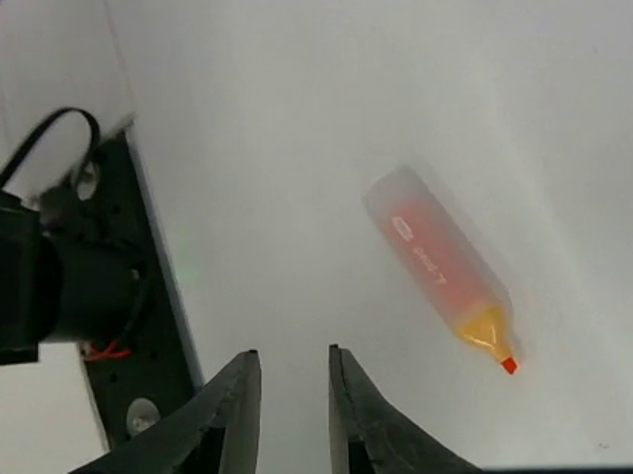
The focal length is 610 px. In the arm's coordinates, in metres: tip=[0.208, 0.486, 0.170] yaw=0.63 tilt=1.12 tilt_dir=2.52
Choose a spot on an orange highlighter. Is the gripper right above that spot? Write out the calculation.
Orange highlighter: at (428, 243)
Going straight down, the gripper lands at: (479, 366)
Gap right in the image ≈ -0.019 m
Gap up in the image ≈ 0.057 m
Image right, in the arm's axes = (cos(yaw), sin(yaw)) = (cos(0.63), sin(0.63)) = (0.808, 0.589)
Image up, in the arm's axes = (-sin(yaw), cos(yaw)) = (-0.589, 0.808)
Move = gap right × image right + gap up × image up = -0.019 × (0.808, 0.589) + 0.057 × (-0.589, 0.808) = (-0.049, 0.035) m
Goal = tip + move = (0.208, 0.486) + (-0.049, 0.035) = (0.159, 0.521) m
Length of the move = √((-0.049)² + 0.035²) = 0.060 m
Lined up (within 0.02 m)? 0.060 ≥ 0.02, so no
